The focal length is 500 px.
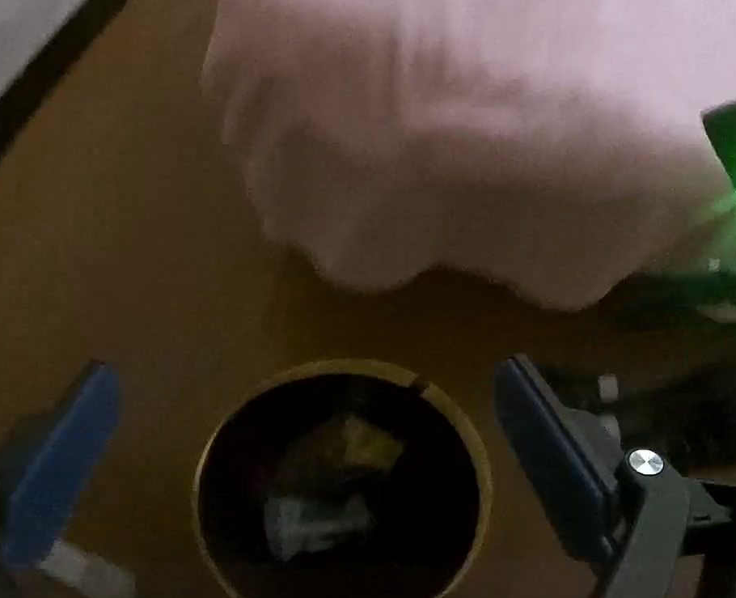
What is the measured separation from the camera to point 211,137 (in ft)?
2.506

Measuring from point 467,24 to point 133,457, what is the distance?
60.8 centimetres

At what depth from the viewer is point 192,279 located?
661 millimetres

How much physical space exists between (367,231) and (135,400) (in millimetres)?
365

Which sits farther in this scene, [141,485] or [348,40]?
[141,485]

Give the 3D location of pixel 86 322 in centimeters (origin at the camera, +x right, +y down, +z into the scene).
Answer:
(-38.3, 4.1, 60.7)

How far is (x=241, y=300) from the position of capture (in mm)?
662

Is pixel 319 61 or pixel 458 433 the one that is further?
pixel 458 433

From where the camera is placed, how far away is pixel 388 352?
0.663m

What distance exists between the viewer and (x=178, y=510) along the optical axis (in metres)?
0.545

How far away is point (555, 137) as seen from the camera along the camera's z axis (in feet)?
1.240

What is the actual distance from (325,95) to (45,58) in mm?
746

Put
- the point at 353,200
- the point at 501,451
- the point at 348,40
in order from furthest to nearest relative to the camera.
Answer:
the point at 501,451
the point at 353,200
the point at 348,40

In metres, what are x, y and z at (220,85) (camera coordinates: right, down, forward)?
(-0.141, -0.208, 0.440)

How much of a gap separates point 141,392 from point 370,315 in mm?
321

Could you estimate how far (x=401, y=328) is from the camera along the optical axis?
67.6 cm

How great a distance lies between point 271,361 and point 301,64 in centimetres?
37.9

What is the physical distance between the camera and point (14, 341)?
57.0 centimetres

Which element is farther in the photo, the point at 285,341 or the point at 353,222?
the point at 285,341

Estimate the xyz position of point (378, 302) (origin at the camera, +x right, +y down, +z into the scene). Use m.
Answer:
(0.015, 0.005, 0.687)

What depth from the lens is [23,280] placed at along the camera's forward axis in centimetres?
60.7

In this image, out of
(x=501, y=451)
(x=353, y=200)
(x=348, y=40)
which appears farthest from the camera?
(x=501, y=451)

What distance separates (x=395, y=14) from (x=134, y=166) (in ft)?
1.749
